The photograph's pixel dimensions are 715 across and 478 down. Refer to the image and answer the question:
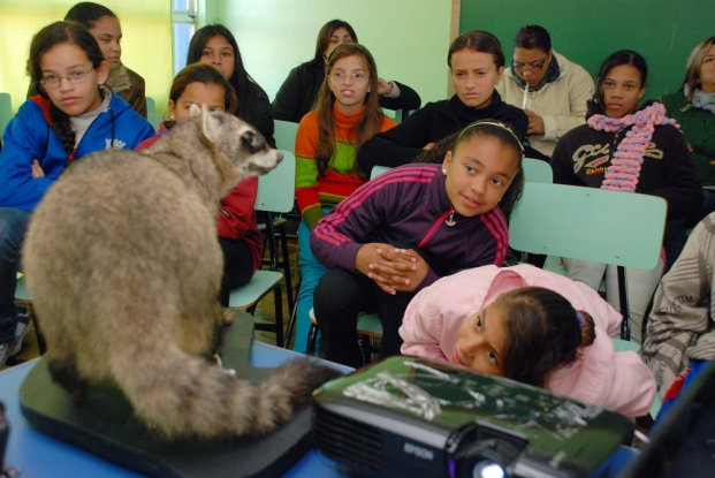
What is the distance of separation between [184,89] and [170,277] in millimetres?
1253

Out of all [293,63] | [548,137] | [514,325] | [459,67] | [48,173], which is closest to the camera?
[514,325]

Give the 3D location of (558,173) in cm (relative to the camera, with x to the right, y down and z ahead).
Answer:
(83, -27, 248)

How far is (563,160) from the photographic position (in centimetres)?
247

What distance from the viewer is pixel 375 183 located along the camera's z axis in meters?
1.64

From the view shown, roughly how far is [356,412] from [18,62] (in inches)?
129

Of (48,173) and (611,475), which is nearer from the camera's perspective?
(611,475)

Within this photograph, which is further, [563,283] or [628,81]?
[628,81]

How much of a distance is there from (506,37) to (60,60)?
2975 millimetres

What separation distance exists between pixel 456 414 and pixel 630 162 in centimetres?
203

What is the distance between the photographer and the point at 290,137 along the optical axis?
2.87 metres

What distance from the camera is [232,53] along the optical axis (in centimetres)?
258

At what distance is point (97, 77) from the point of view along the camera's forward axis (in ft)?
5.40

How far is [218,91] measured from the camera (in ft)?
5.74

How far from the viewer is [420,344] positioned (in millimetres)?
1076

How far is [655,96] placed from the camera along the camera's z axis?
362 cm

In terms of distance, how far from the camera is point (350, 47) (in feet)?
8.10

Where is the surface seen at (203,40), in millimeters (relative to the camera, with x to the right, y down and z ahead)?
(-661, -849, 2570)

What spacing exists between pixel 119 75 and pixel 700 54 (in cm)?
270

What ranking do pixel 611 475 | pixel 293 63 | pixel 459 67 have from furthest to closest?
1. pixel 293 63
2. pixel 459 67
3. pixel 611 475

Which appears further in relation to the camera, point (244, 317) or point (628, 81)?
point (628, 81)

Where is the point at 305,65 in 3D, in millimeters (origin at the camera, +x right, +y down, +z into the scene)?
(-280, -939, 3238)

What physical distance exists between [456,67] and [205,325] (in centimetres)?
168
